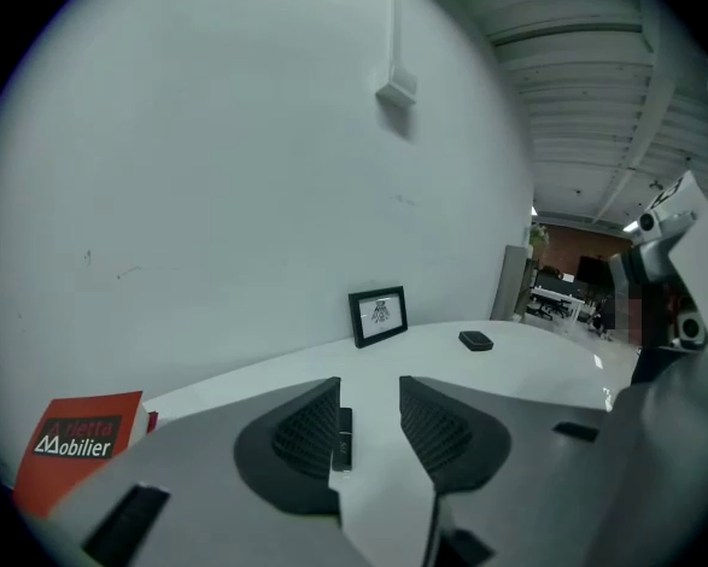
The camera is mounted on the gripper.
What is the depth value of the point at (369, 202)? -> 35.0 cm.
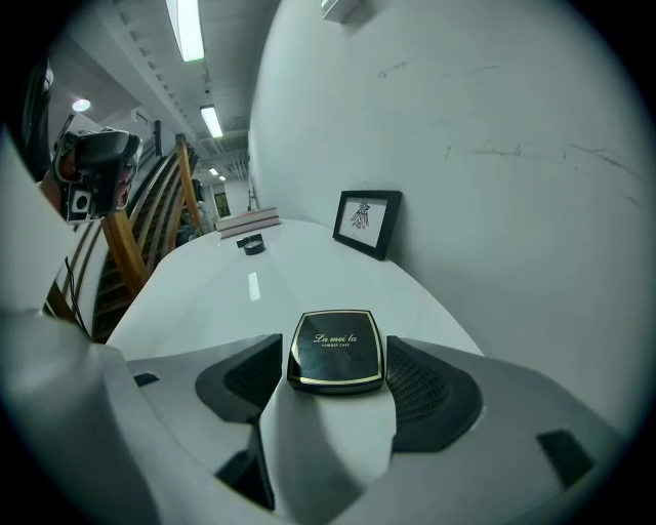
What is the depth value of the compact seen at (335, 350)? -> 9.2 cm.
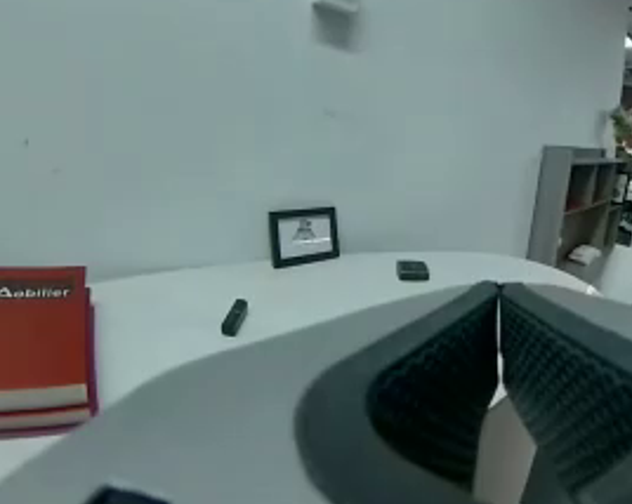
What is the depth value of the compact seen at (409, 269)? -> 78.0 cm.
